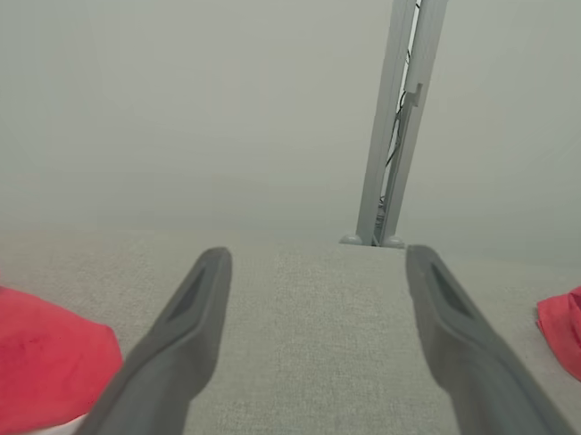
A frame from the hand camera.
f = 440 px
[request] What distance is the spot at [246, 18] from the camera at (cm)? Just the number.
[reply] 61.7
[request] Between the spot at [457, 372] and the spot at [490, 286], what's closest to the camera?
[reply] spot at [457, 372]
[request] How far does the camera sit from the spot at [16, 245] (cm)? Just the number.
[reply] 41.2
[request] Find the distance between the spot at [543, 174] and the spot at [490, 286]. Answer in cm. Just the number.
[reply] 39.4
